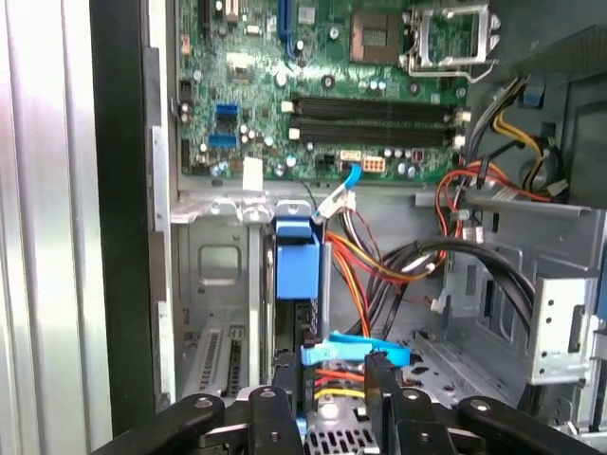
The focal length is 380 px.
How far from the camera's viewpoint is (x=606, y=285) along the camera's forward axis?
0.20 m

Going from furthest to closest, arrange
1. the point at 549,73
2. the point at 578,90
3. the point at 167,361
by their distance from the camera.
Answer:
1. the point at 578,90
2. the point at 549,73
3. the point at 167,361

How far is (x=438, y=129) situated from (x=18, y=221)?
1.205 feet

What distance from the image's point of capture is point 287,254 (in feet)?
0.61

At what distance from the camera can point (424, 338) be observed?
0.37 m

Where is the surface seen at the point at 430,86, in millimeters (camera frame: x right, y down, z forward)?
(111, -127, 326)

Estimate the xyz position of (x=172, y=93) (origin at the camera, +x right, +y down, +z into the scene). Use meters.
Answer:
(-0.098, -0.104, 0.279)

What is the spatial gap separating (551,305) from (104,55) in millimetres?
248

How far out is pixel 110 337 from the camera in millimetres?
162

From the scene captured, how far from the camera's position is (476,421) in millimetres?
98

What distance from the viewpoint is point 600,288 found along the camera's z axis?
205 millimetres

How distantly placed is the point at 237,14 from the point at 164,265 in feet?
0.74

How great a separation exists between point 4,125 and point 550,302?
41.0cm

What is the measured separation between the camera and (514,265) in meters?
0.25

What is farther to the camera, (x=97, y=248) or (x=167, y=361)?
(x=97, y=248)

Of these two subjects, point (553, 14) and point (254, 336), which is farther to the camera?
point (553, 14)

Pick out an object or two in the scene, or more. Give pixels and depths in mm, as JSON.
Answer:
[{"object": "motherboard", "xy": [322, 94], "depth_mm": 315}, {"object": "disk", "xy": [301, 313], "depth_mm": 195}]

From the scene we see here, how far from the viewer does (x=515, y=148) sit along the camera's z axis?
0.36 metres
